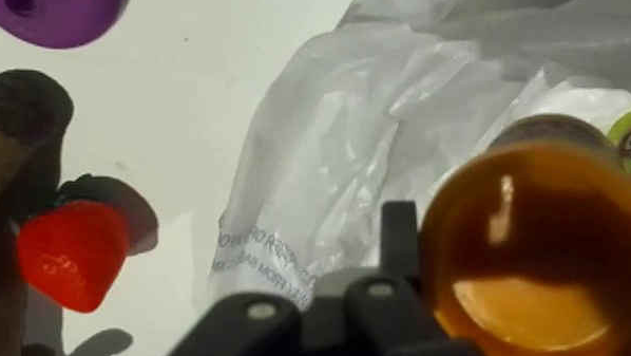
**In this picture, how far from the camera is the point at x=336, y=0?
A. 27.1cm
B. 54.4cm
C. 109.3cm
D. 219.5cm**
A

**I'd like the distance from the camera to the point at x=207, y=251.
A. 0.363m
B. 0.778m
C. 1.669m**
A

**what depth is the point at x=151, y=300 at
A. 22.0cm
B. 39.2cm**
B

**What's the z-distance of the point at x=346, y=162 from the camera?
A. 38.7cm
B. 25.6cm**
B

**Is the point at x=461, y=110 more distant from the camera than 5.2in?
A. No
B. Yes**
B

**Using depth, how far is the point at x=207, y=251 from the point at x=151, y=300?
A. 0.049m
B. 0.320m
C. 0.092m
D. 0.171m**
A

